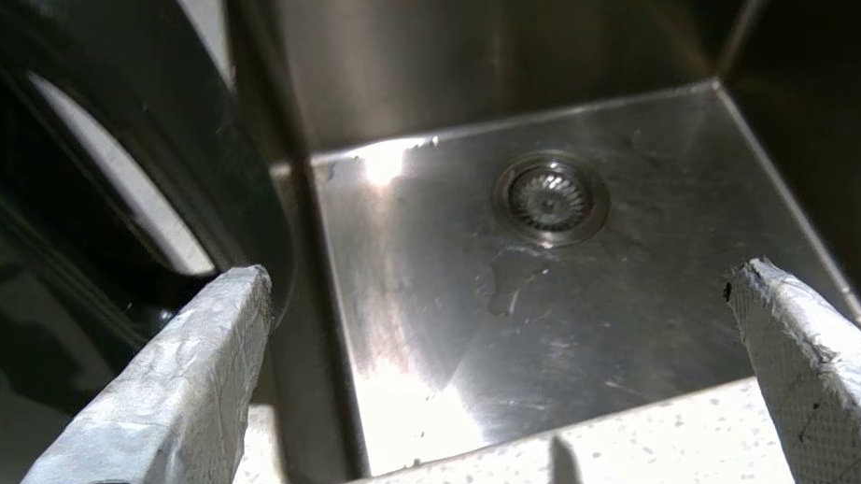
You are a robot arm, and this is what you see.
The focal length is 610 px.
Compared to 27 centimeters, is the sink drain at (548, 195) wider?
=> Nope
